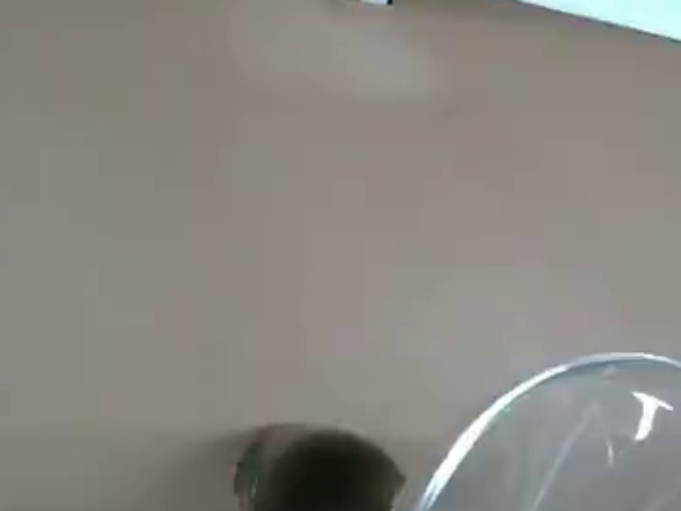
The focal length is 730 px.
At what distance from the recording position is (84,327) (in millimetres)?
494

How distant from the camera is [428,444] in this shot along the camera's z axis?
0.528 m

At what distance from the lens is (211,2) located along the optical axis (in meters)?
0.555

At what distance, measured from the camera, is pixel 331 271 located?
21.15 inches

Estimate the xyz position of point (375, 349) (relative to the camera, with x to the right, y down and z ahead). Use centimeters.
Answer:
(2.7, 7.0, 53.3)

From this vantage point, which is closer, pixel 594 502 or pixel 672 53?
pixel 594 502

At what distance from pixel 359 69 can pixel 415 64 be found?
4.6 centimetres

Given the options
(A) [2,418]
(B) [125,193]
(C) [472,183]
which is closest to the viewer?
(A) [2,418]

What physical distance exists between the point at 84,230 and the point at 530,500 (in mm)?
401

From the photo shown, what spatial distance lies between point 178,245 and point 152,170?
5.4 cm

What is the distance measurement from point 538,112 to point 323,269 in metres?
0.227

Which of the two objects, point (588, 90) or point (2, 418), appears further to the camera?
point (588, 90)

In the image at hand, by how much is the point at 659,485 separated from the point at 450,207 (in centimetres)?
40.8

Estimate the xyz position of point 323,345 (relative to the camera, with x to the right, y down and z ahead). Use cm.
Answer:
(-1.1, 6.6, 52.5)

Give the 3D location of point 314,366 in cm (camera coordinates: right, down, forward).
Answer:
(-1.8, 8.0, 52.1)

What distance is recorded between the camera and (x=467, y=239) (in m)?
0.566

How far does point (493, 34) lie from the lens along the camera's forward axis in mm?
604

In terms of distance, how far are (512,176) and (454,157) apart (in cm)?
5.1

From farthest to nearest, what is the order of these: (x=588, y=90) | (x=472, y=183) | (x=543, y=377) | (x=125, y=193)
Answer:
(x=588, y=90)
(x=472, y=183)
(x=125, y=193)
(x=543, y=377)

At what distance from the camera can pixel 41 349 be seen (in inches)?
19.14

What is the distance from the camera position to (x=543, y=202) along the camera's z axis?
58.7 cm

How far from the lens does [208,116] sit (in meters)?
0.538

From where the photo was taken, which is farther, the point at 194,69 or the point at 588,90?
the point at 588,90
